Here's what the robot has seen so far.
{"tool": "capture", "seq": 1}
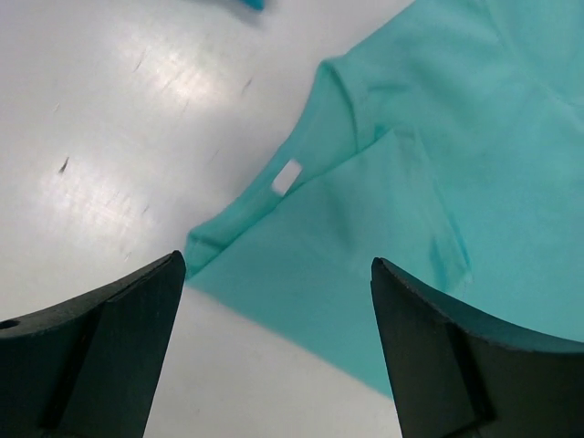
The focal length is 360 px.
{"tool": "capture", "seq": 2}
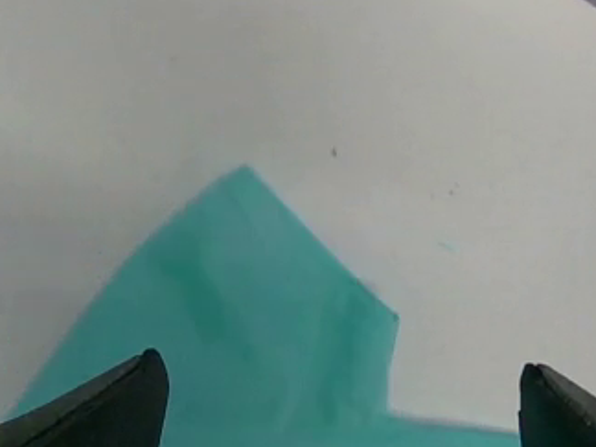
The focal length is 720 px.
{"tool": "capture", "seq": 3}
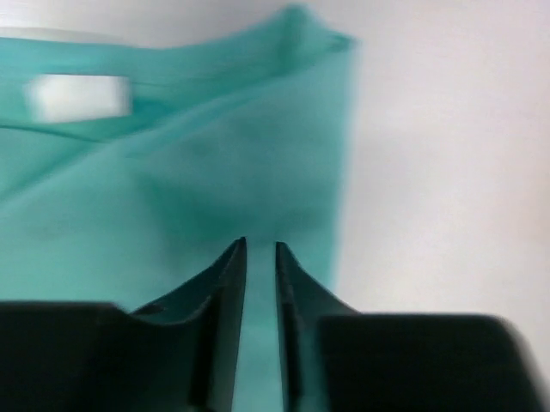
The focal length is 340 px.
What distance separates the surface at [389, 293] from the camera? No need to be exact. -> 9 inches
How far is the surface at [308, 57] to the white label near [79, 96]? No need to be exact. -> 4 inches
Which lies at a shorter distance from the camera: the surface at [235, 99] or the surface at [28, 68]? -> the surface at [28, 68]
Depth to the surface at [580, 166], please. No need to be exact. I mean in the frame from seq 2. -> 18 inches
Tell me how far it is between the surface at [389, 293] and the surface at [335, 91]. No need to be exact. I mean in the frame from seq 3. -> 6 inches
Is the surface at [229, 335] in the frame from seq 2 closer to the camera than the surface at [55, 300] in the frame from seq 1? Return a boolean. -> false
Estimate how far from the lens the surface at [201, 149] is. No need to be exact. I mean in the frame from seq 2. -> 14 inches
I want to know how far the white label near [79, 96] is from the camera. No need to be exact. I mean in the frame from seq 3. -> 5 inches
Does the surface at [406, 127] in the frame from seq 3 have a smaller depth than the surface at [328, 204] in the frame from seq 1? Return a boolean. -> true
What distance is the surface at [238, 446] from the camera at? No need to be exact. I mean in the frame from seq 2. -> 14 inches
